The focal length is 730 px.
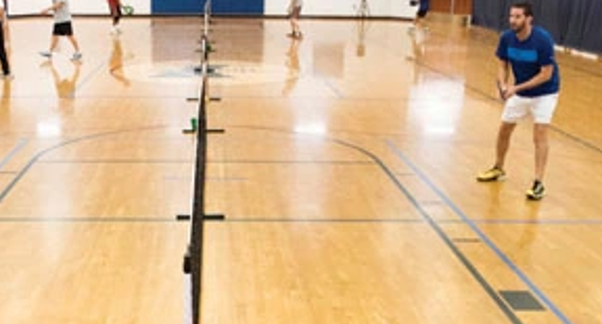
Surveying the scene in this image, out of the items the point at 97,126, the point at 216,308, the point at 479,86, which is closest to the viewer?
the point at 216,308

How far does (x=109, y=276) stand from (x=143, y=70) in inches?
420

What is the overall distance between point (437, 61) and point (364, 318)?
14.1m

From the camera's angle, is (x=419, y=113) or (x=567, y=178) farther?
(x=419, y=113)

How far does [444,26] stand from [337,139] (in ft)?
65.9

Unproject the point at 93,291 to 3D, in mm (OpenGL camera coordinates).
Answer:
(-1513, -937, -5155)

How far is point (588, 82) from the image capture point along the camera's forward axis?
52.5ft

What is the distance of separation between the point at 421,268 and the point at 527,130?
5636 millimetres

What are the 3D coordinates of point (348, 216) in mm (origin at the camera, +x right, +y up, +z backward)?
(424, -510, -6977)

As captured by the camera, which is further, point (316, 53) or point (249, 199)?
point (316, 53)

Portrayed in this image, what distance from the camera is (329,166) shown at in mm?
8653

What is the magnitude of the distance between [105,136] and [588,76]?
1175 centimetres

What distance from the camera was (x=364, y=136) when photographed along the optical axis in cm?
1014

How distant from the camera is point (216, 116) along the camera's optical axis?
11.1 metres

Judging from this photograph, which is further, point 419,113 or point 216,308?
point 419,113

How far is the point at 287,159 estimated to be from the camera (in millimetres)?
8867

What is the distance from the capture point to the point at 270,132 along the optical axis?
10187 millimetres

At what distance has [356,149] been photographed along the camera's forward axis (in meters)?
9.46

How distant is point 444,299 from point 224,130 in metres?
5.44

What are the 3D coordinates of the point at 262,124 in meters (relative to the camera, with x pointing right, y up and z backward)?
(-0.59, 0.56, -10.66)

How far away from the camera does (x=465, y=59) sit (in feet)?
62.3

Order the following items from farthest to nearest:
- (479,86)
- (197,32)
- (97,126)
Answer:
(197,32), (479,86), (97,126)

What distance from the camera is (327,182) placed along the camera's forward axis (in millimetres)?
8005
